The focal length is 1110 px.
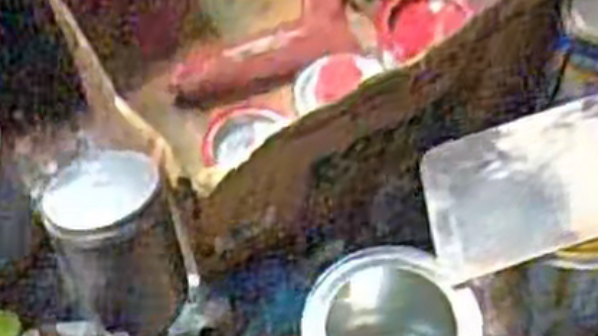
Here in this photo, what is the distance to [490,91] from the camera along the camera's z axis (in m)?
0.795

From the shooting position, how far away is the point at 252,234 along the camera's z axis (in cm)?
79.9

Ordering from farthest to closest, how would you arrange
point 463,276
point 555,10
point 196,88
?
1. point 196,88
2. point 555,10
3. point 463,276

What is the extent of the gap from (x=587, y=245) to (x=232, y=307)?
0.263 metres

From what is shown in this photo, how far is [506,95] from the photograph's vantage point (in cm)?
79.8

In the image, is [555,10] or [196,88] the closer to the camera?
[555,10]

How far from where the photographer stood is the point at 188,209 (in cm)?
73.8

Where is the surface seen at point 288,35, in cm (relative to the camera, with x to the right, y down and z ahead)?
(-0.8, -11.0, 92.1)

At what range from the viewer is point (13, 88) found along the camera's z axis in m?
0.899

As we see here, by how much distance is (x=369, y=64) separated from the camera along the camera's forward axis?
0.806m

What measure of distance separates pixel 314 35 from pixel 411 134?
0.166 m

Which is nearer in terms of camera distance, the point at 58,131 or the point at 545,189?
the point at 545,189

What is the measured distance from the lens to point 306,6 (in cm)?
96.2

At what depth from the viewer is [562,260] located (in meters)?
0.671

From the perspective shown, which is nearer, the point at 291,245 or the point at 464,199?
the point at 464,199

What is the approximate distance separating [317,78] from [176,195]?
0.496 feet

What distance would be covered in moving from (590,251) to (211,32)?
0.426 m

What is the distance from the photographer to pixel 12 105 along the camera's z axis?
90.0cm

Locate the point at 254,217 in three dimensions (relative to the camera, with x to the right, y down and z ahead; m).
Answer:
(-0.032, 0.035, 0.793)

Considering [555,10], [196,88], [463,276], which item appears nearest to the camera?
[463,276]

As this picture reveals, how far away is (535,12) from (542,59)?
0.113ft

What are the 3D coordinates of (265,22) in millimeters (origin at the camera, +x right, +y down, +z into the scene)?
(-29, -126, 963)

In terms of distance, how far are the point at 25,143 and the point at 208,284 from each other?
0.682 feet
